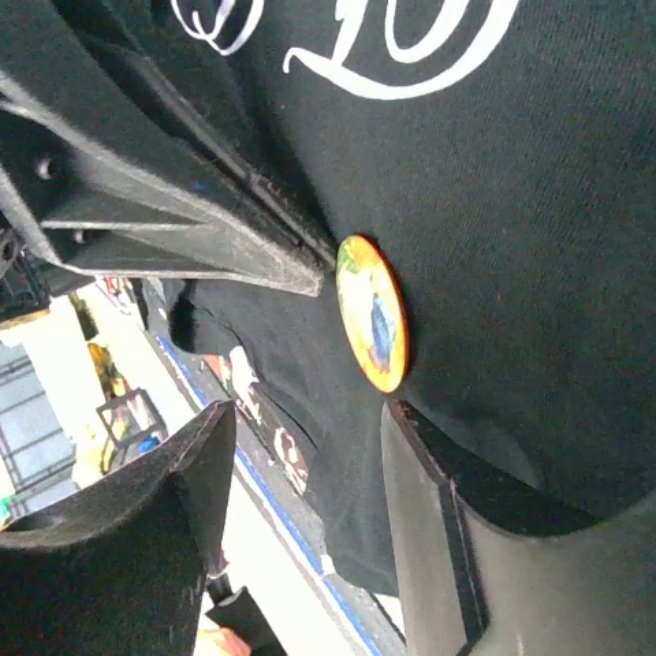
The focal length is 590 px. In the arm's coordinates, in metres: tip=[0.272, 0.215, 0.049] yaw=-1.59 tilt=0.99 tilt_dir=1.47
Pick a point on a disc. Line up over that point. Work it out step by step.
Disc: pixel (368, 299)
Going straight down, the gripper lands at: (389, 365)
Gap right in the picture ≈ -0.013 m
Gap up in the picture ≈ 0.013 m
Picture right, in the arm's axes = (cos(yaw), sin(yaw)) = (cos(-1.59), sin(-1.59)) = (-0.019, -1.000)
Picture up, in the arm's axes = (-sin(yaw), cos(yaw)) = (1.000, -0.019)
Move = gap right × picture right + gap up × picture up = -0.013 × (-0.019, -1.000) + 0.013 × (1.000, -0.019) = (0.013, 0.013) m
Goal = tip + move = (0.272, 0.215) + (0.013, 0.013) = (0.285, 0.228) m
Distance to move = √(0.013² + 0.013²) = 0.018 m
Lined up before moving (within 0.02 m)? 0.018 < 0.02, so yes
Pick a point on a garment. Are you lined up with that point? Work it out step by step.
Garment: pixel (618, 201)
Going straight down, the gripper lands at: (389, 365)
Gap right in the picture ≈ 0.039 m
Gap up in the picture ≈ 0.072 m
Picture right, in the arm's axes = (cos(yaw), sin(yaw)) = (cos(-1.59), sin(-1.59)) = (-0.019, -1.000)
Picture up, in the arm's axes = (-sin(yaw), cos(yaw)) = (1.000, -0.019)
Move = gap right × picture right + gap up × picture up = 0.039 × (-0.019, -1.000) + 0.072 × (1.000, -0.019) = (0.071, -0.040) m
Goal = tip + move = (0.272, 0.215) + (0.071, -0.040) = (0.343, 0.175) m
Distance to move = √(0.071² + (-0.040)²) = 0.081 m
Lined up (within 0.02 m)? 0.081 ≥ 0.02, so no
